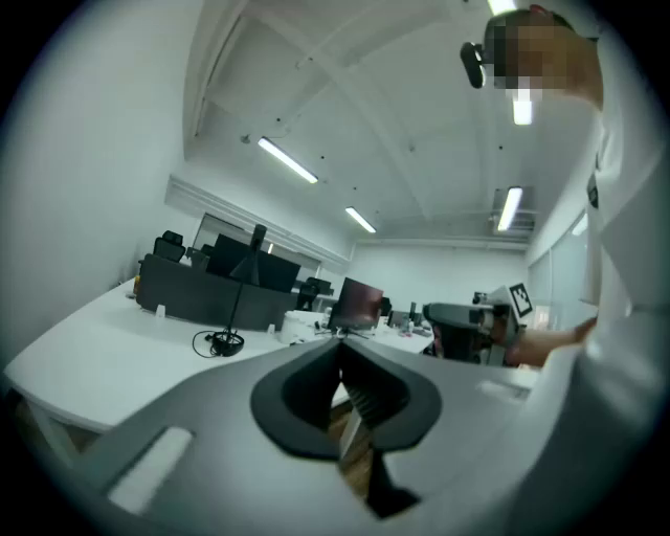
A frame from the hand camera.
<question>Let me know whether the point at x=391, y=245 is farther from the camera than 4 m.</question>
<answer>yes</answer>
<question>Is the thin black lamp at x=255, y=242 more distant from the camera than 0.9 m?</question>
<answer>no</answer>
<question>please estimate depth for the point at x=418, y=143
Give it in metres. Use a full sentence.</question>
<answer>The z-distance from the camera to the point at x=418, y=143 is 1.99 m.</answer>
